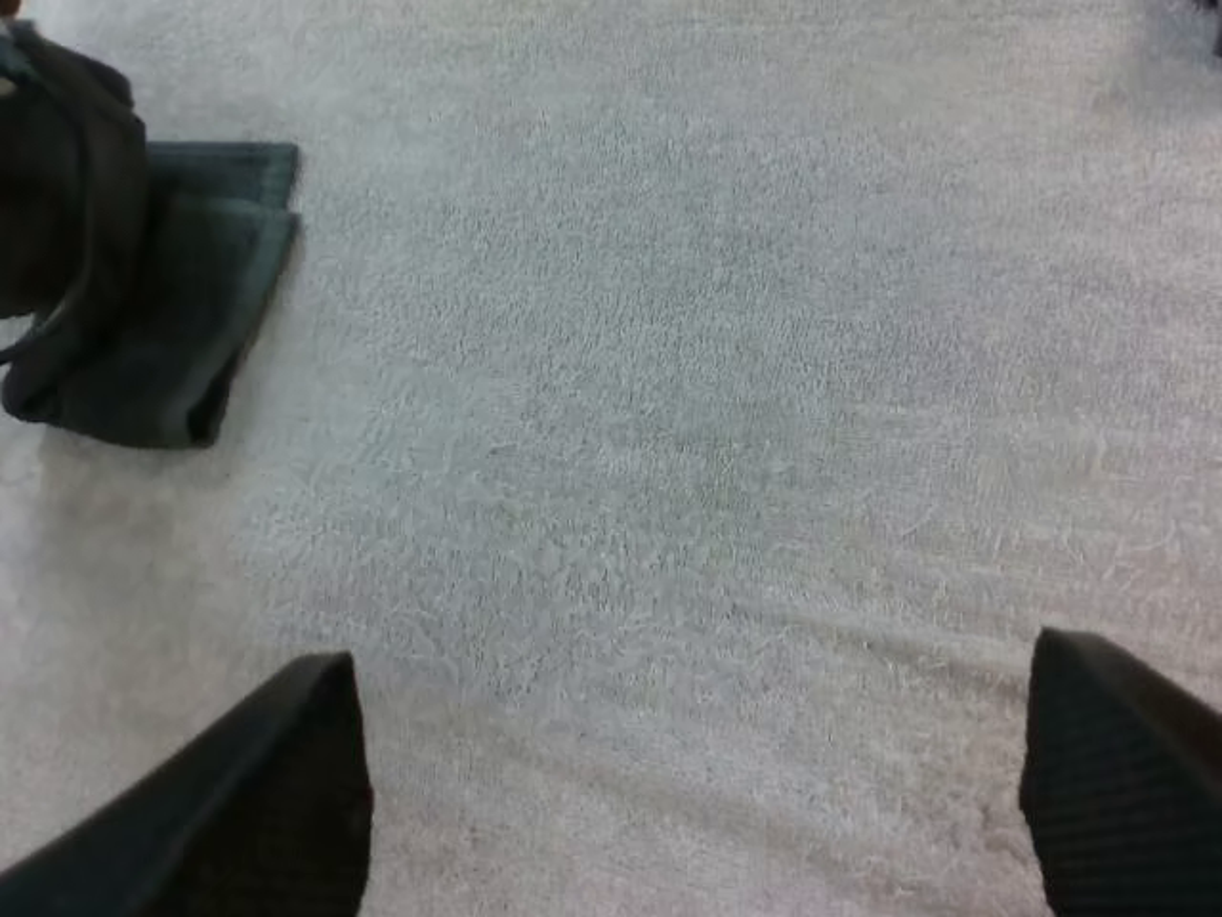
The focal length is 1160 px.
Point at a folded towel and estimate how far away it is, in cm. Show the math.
Position in the image: (182, 316)
Endpoints: (97, 438), (216, 144)
Apparent size = √((216 − 97)² + (438 − 144)²) = 317 px
Physical size ≈ 16.0 cm
Depth = focal length × physical size / apparent size = 1160 × 16.0 / 317 = 58.5 cm
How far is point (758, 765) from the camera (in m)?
0.405
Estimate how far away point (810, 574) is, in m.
0.418
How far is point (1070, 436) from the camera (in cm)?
39.9
